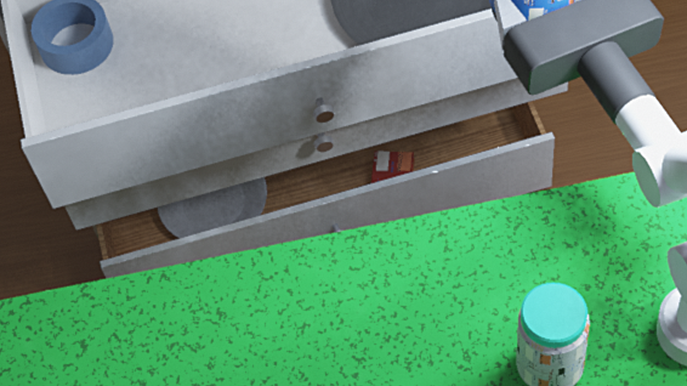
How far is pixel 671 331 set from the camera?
1264mm

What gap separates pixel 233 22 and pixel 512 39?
73.0cm

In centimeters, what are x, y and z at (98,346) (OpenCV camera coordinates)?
(-23.4, 14.7, 134.9)

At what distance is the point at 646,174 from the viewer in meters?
1.244

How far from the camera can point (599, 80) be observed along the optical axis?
4.239ft

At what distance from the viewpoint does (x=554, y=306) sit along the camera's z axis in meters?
1.206

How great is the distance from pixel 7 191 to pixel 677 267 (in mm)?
1540

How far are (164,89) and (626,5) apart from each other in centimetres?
78.5

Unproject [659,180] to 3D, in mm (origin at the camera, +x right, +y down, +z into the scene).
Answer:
(276, -11, 1223)

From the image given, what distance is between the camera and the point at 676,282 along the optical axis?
1203mm

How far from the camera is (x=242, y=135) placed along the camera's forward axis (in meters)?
1.812

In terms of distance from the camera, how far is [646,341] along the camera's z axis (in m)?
1.300

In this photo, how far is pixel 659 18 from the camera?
131.8 centimetres

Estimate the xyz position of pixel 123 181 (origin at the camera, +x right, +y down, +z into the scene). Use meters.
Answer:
(-0.286, -0.015, 1.825)

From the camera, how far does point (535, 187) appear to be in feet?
7.660
